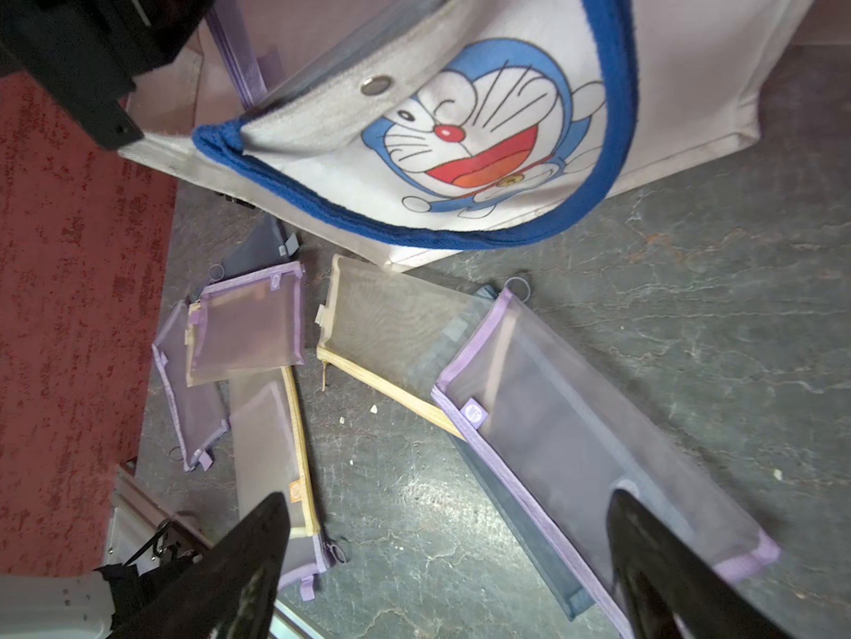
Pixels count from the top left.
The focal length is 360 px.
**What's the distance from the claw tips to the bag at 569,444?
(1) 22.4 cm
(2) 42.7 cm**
1

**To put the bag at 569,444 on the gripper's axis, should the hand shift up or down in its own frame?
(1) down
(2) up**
1

